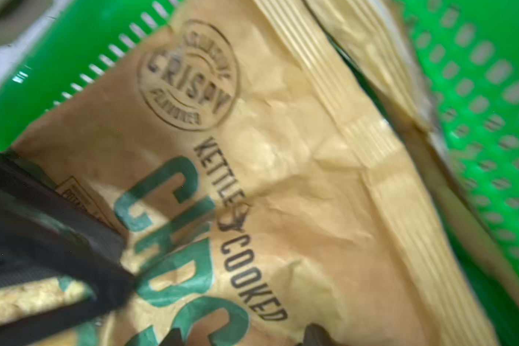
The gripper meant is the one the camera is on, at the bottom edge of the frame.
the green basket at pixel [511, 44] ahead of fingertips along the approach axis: 0.7in
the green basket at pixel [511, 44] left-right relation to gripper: Right
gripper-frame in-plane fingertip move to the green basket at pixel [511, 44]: 2.9in right, 3.7in up
